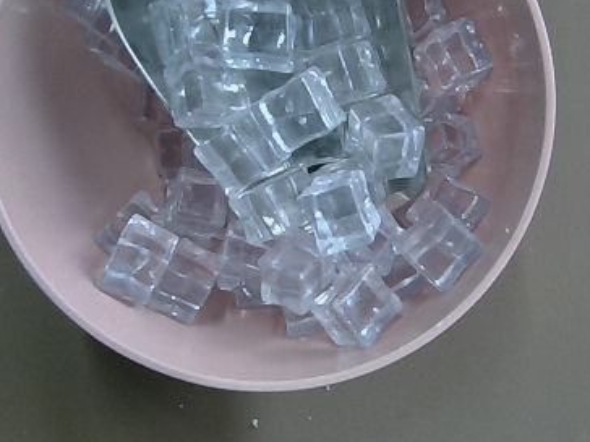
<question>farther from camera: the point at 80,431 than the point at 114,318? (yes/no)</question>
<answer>yes</answer>
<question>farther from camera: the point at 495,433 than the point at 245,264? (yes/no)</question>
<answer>yes</answer>
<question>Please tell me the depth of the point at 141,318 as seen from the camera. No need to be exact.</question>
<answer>29 centimeters</answer>
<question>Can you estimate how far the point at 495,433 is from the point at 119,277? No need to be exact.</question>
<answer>19 centimeters</answer>
